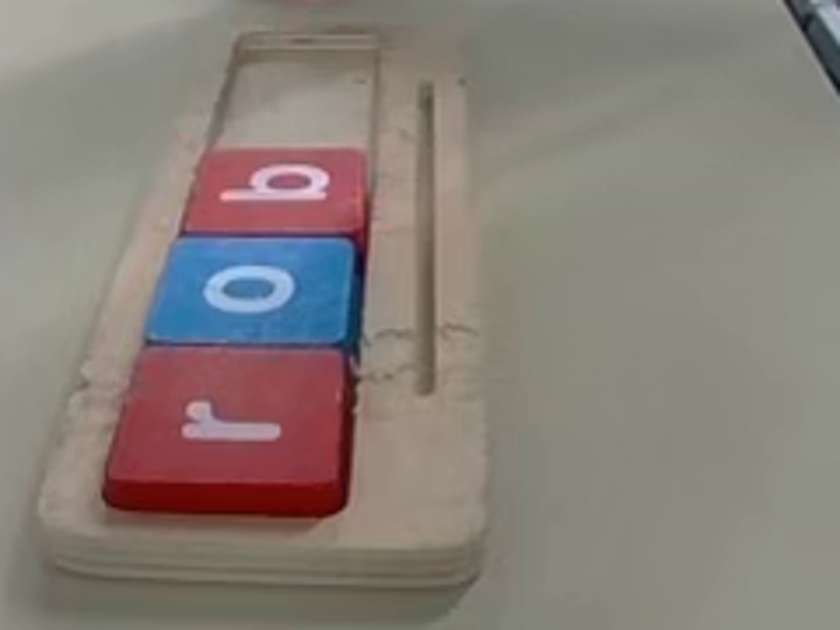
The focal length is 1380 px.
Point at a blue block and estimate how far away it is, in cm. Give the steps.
Position in the image: (225, 288)
Endpoints: (159, 290), (359, 294)
Size in the image = sqrt((359 - 159)^2 + (294 - 290)^2) = 200 px
Actual size ≈ 3.2 cm
Depth = focal length * actual size / size in the image = 1380 * 3.2 / 200 = 22.1 cm
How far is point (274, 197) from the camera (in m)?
0.25
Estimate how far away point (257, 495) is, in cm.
18.1
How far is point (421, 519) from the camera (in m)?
0.18
